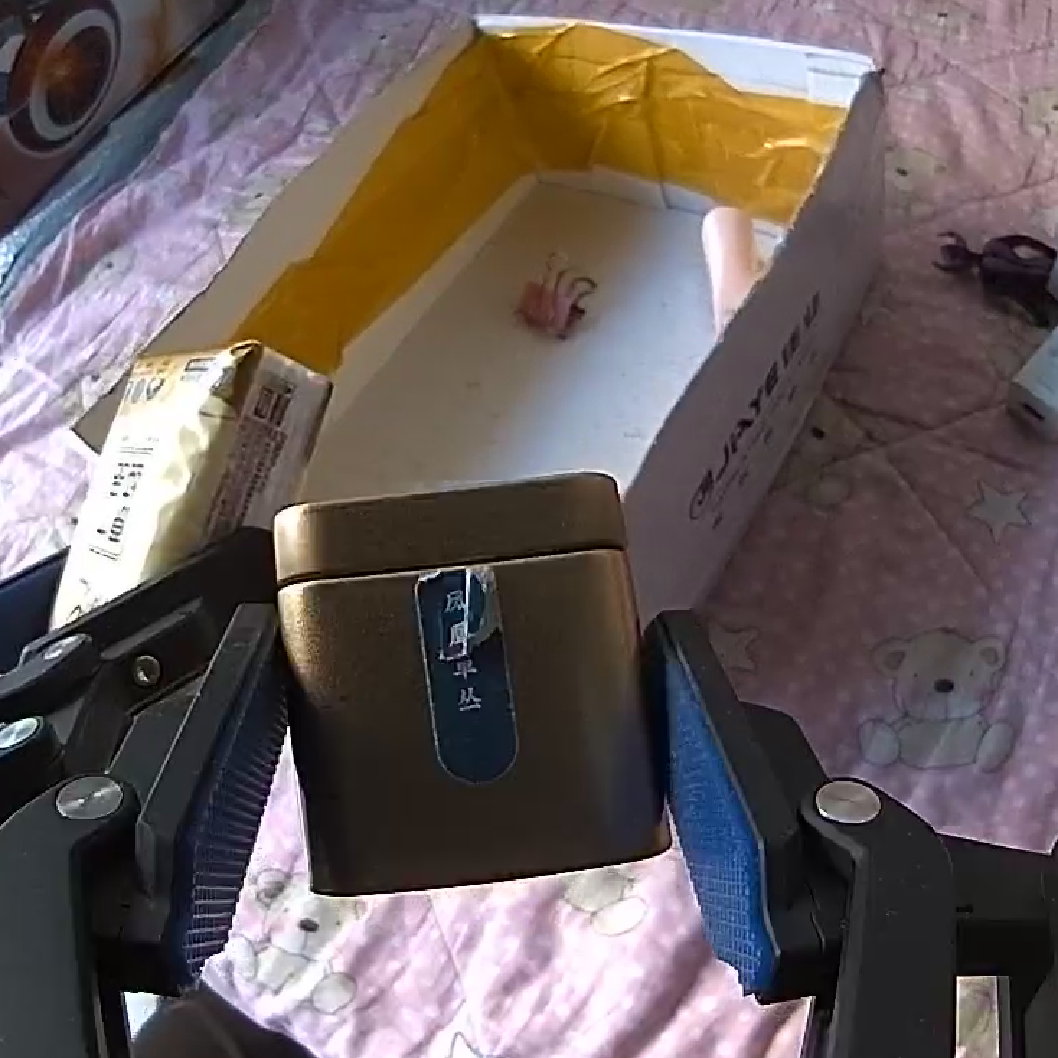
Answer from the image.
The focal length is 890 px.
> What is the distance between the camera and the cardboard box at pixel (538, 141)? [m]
Estimated at 0.508 m.
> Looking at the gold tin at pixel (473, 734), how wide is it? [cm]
4.4 cm
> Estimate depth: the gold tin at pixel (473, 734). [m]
It's roughly 0.103 m from the lens.
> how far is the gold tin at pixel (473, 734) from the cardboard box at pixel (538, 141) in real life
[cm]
Estimated: 45.0 cm.
